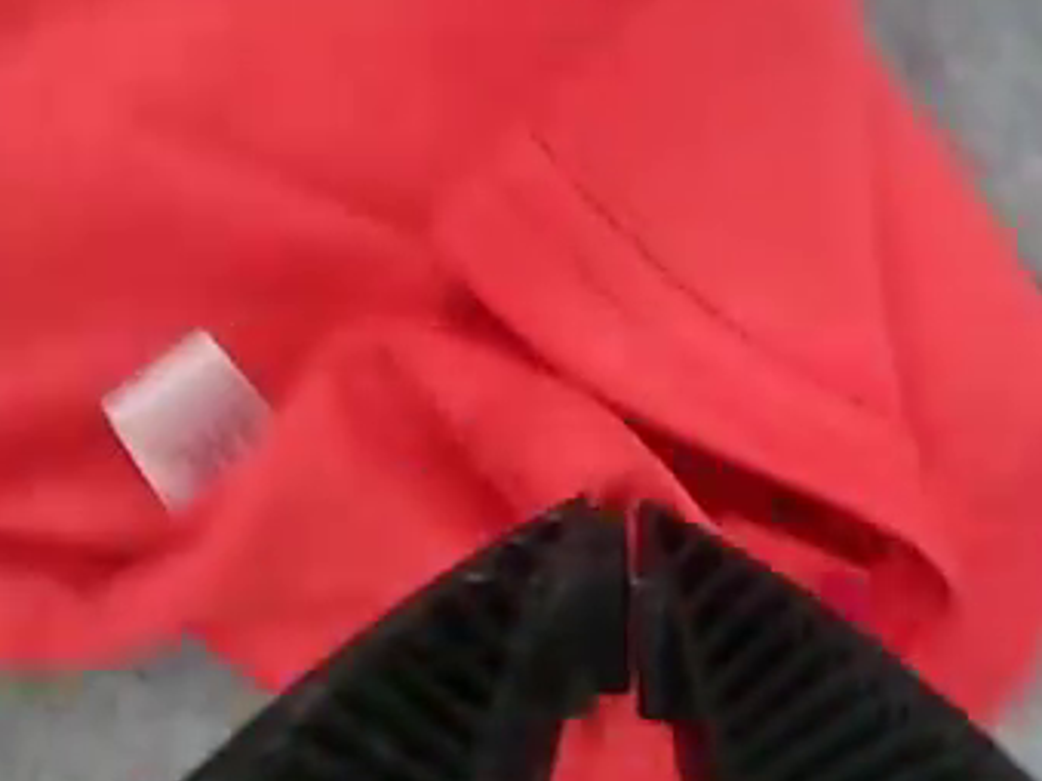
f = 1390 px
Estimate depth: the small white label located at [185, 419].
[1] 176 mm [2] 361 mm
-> 1
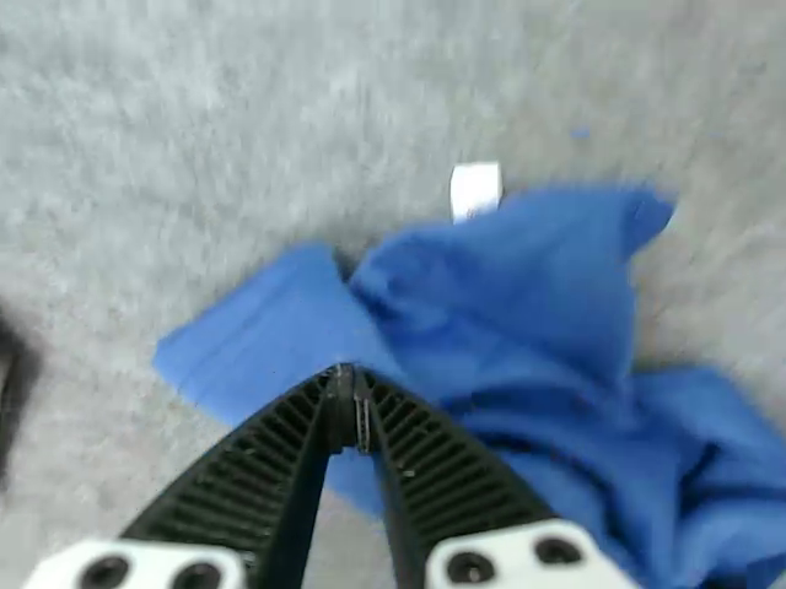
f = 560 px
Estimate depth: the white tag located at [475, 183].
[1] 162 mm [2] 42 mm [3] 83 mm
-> 1
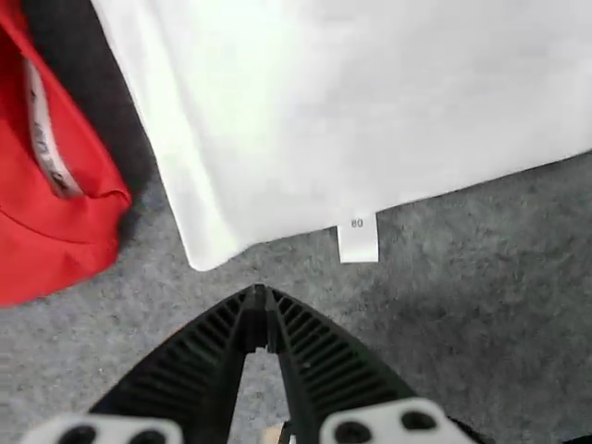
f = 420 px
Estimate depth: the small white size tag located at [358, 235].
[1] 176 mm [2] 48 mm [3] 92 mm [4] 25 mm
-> 1
